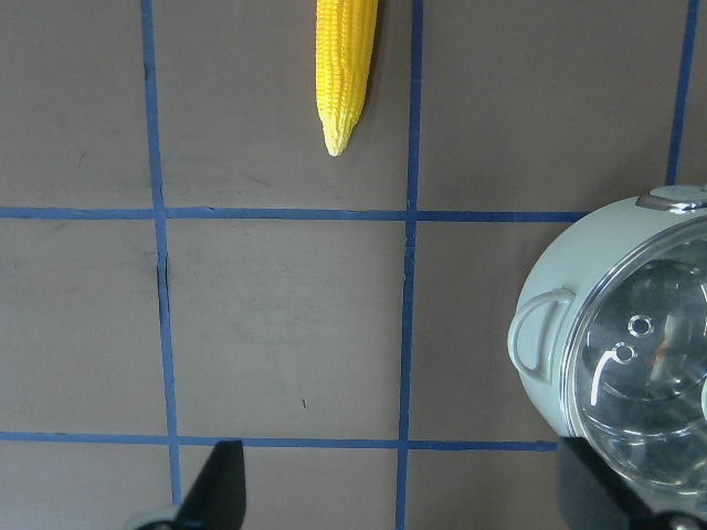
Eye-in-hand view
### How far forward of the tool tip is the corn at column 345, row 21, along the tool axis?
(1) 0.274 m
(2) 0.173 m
1

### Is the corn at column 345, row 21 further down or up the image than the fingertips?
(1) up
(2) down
1

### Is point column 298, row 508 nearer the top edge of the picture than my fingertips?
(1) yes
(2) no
2

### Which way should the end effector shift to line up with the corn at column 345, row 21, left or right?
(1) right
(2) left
2

